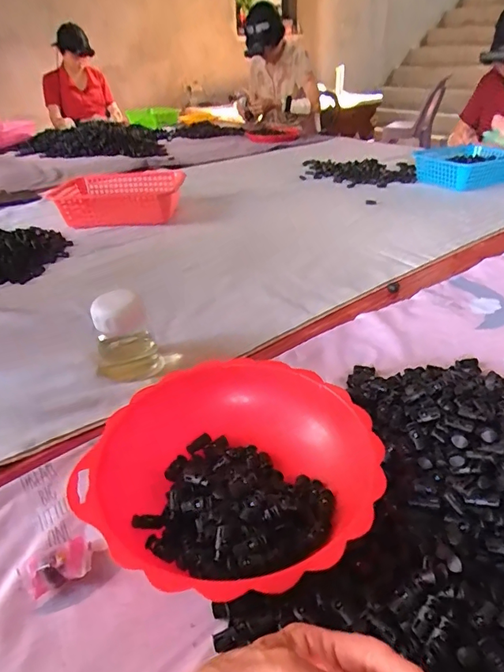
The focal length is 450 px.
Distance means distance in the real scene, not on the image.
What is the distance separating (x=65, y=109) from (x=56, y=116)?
1.048 ft

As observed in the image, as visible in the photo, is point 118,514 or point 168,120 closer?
point 118,514

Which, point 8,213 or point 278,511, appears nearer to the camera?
point 278,511

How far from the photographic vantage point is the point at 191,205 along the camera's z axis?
3.746 feet

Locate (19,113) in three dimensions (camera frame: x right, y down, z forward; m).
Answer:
(-1.098, -1.052, 2.132)

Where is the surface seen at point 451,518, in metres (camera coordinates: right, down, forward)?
(0.161, 0.147, 0.363)

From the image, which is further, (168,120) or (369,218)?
(168,120)

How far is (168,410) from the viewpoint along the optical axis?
1.516 ft

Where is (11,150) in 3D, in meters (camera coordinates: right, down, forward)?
(-0.922, -0.714, 1.729)

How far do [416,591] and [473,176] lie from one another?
48.54 inches

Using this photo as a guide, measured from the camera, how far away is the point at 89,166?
1655 mm

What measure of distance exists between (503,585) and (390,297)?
500mm

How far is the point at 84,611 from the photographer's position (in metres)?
0.350

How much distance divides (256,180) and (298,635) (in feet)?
3.728

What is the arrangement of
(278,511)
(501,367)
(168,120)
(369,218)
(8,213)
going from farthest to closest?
1. (168,120)
2. (8,213)
3. (369,218)
4. (501,367)
5. (278,511)

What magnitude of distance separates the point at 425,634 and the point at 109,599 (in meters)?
0.234

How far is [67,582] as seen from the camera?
0.370 meters

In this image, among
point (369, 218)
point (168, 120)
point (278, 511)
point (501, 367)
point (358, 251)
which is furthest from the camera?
point (168, 120)

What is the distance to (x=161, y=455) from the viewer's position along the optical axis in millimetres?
445

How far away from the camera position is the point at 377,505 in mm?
384

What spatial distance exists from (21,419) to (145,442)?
194mm

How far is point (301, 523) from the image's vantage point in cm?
37.4

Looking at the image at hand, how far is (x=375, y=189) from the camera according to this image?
1.270 m
